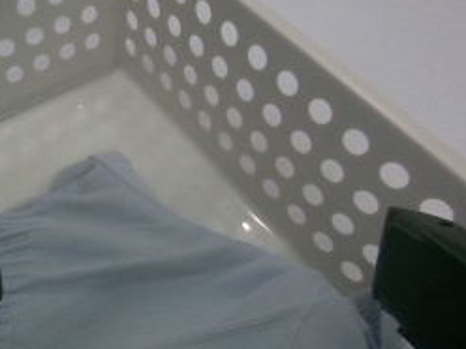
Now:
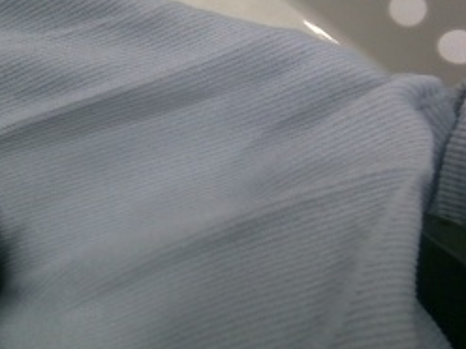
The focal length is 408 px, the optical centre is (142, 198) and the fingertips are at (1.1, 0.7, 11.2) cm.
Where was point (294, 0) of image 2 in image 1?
[270, 224]
